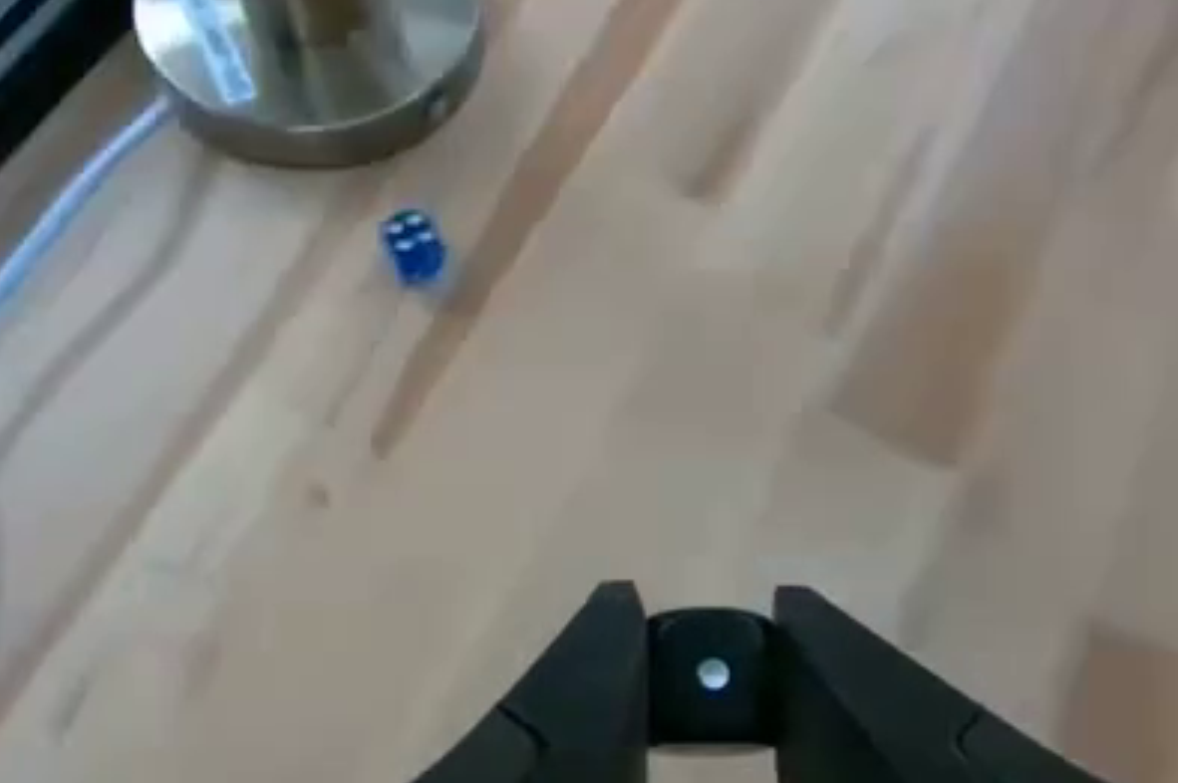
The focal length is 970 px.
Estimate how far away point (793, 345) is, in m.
0.26
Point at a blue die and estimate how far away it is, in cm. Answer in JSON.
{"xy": [414, 249], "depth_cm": 25.3}
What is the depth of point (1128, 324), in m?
0.27
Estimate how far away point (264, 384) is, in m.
0.25
